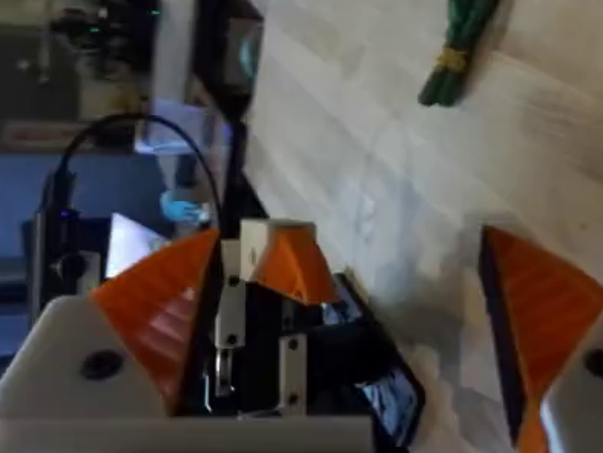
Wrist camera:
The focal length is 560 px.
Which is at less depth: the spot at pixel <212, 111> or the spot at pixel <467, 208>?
the spot at pixel <467, 208>

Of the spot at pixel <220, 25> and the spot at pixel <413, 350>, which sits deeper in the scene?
the spot at pixel <220, 25>

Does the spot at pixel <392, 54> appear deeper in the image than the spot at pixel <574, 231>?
yep

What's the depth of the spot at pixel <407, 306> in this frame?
approximately 20.7 inches

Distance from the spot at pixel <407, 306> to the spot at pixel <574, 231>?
approximately 8.3 inches

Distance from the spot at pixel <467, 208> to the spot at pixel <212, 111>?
approximately 47.5 inches

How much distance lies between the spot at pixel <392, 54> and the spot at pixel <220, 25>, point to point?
approximately 60.6 inches

